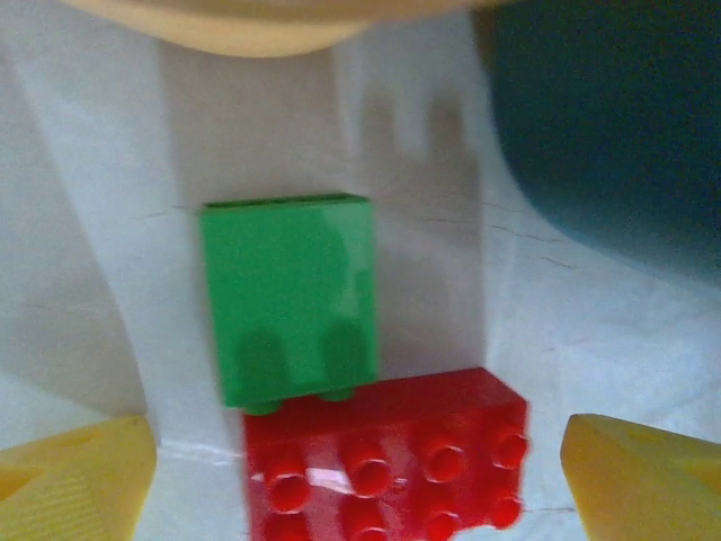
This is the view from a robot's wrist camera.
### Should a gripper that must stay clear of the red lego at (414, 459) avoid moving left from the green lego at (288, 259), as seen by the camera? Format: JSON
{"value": "no"}

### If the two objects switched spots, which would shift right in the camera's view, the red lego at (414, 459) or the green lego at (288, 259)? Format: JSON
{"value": "the green lego"}

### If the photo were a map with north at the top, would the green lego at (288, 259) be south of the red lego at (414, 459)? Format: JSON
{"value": "no"}

